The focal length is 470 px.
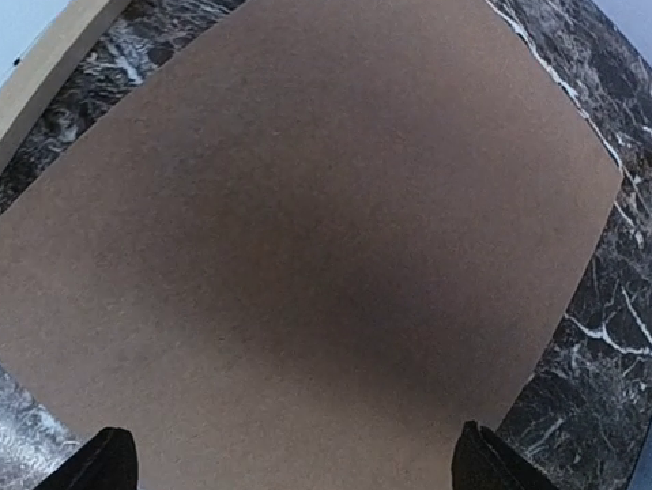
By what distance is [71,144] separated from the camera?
0.209 m

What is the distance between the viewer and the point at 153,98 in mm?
227

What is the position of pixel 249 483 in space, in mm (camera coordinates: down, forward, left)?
(128, 224, 39)

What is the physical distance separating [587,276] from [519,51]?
0.186m

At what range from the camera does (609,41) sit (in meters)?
0.391

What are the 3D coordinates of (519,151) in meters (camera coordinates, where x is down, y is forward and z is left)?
(-0.066, 0.314, -0.141)

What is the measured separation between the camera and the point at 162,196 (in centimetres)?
22.5

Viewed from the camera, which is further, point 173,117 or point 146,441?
point 173,117

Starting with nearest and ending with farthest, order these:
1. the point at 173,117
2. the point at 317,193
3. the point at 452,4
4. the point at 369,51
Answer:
the point at 173,117
the point at 317,193
the point at 369,51
the point at 452,4

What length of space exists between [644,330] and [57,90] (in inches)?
19.14

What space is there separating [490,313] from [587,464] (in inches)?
7.03

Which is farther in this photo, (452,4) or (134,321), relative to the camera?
(452,4)

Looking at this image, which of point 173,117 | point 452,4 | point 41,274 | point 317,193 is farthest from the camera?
point 452,4

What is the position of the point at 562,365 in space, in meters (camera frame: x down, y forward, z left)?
(0.091, 0.312, -0.177)

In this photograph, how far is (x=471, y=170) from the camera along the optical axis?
295mm

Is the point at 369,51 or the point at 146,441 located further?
the point at 369,51

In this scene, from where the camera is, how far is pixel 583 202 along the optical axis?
33.5cm

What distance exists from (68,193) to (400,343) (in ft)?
0.650

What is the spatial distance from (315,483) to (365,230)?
14.6 cm

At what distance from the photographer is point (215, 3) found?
0.246 metres

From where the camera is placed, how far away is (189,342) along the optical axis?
0.729 feet

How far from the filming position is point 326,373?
0.245m

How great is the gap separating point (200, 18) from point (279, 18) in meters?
0.048
